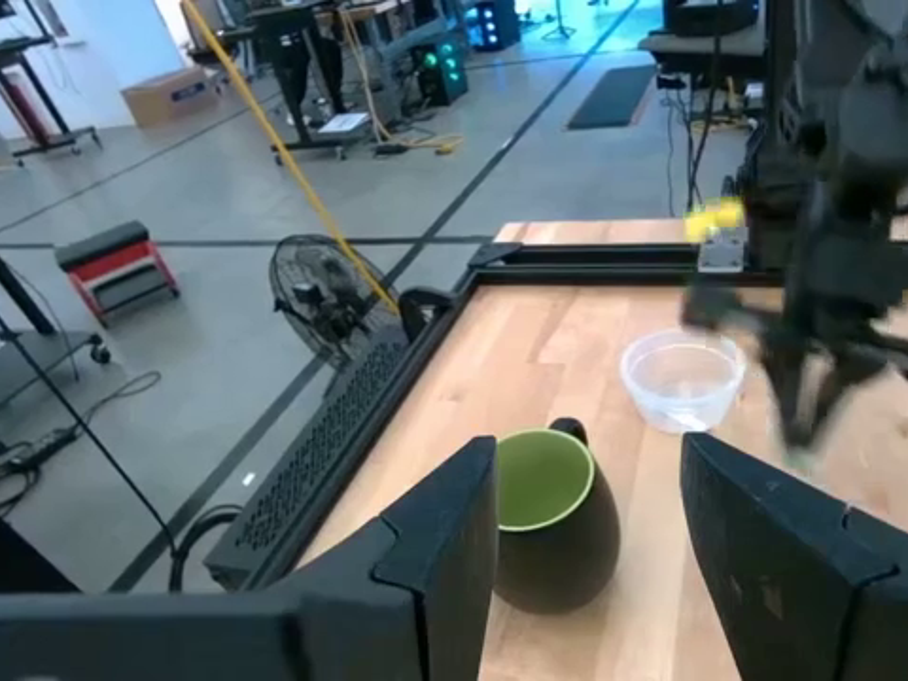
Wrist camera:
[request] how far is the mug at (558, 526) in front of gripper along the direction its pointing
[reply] approximately 20.4cm
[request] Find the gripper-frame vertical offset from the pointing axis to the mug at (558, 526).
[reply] down by 16.6cm
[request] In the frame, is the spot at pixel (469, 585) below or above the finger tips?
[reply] below
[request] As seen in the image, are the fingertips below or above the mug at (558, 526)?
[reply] above
